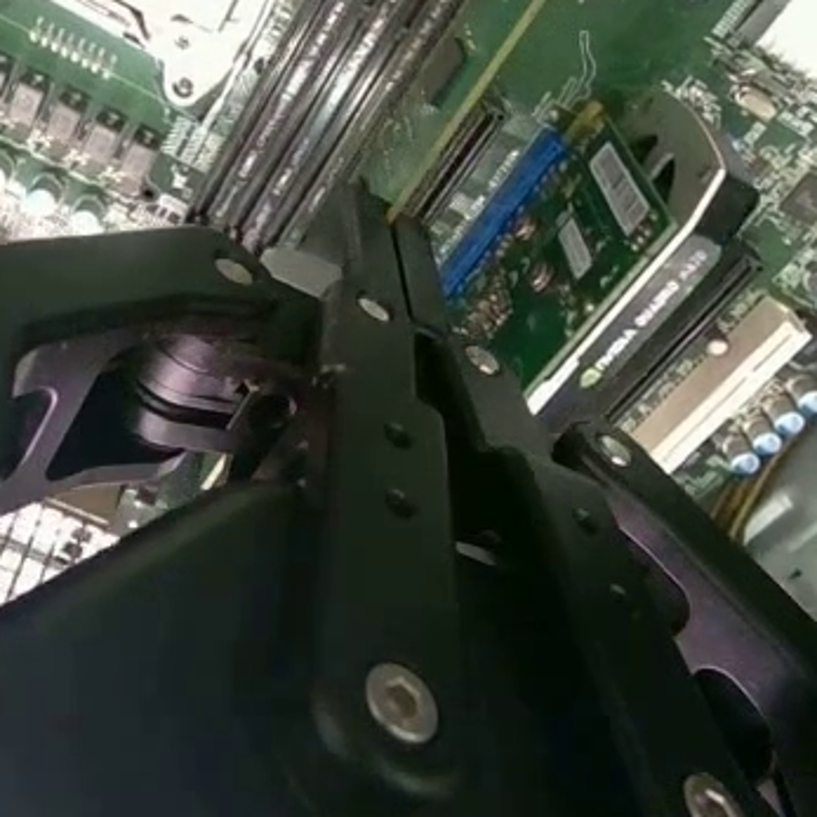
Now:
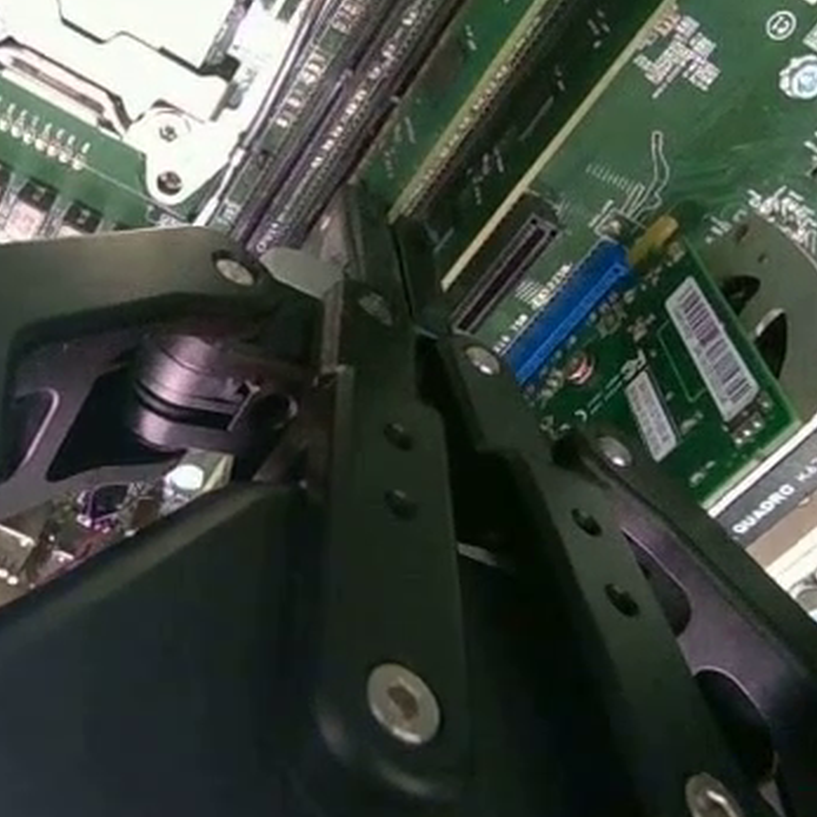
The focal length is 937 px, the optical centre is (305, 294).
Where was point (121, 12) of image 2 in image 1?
out of view
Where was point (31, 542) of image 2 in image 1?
hidden
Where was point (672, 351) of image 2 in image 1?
[592, 198]
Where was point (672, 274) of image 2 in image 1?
[595, 143]
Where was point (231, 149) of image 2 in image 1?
[234, 56]
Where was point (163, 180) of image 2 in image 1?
[178, 85]
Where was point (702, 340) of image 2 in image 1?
[614, 184]
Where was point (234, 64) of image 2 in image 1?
out of view
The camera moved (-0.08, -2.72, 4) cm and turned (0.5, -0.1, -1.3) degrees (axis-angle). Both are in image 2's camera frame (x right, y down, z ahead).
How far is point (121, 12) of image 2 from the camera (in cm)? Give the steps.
Match in image 1: out of view, so can't triangulate
Depth by eye ≈ 17.0 cm
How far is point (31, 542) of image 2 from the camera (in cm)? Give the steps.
Match in image 1: hidden, so can't triangulate
Depth by eye ≈ 23.5 cm
